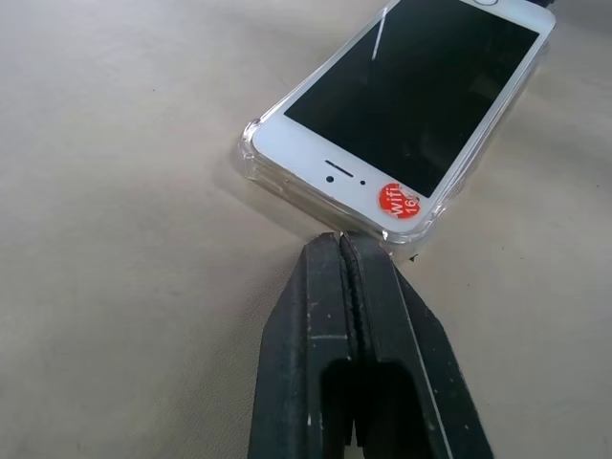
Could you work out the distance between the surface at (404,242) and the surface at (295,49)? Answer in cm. 9.3 cm
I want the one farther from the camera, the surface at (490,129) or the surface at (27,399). the surface at (490,129)
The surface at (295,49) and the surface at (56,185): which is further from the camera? the surface at (295,49)
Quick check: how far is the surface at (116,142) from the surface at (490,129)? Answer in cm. 11.8 cm
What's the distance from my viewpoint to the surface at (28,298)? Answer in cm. 9.1 cm
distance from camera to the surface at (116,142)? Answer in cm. 11.9 cm
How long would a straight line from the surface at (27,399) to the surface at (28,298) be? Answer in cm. 2.4 cm
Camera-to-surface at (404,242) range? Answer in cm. 9.8 cm
